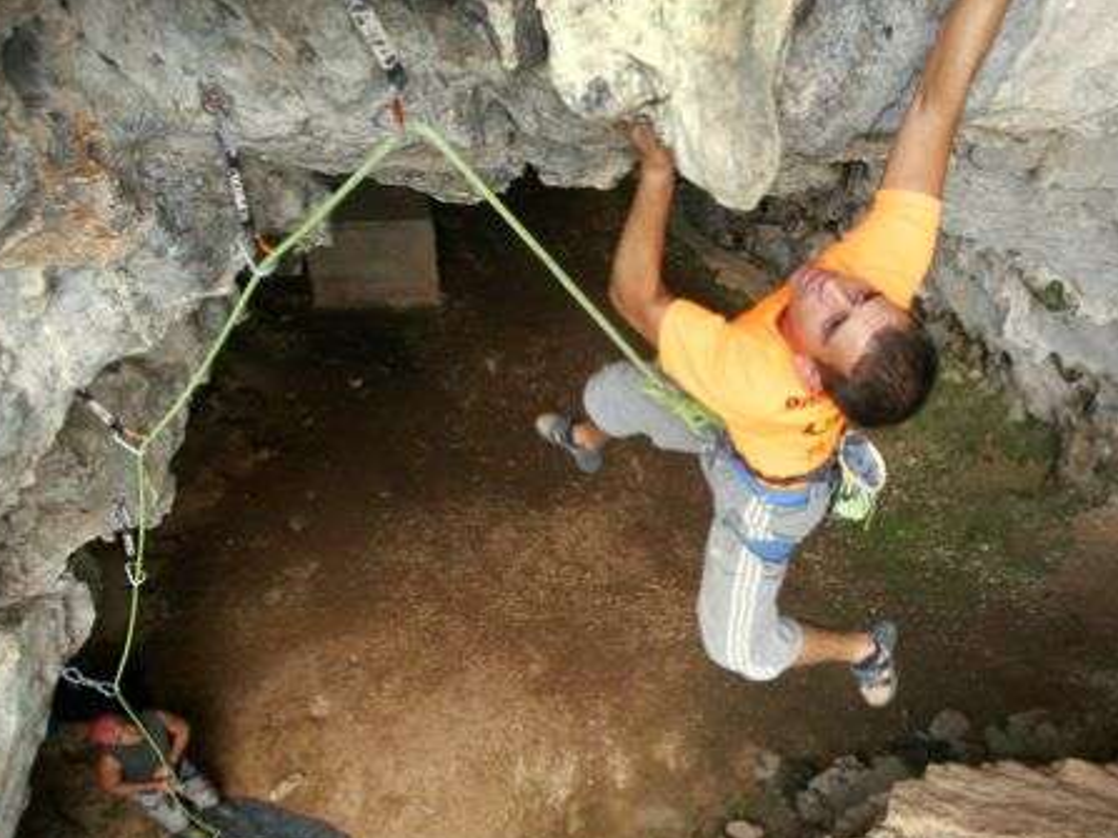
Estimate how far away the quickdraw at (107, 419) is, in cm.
460.9
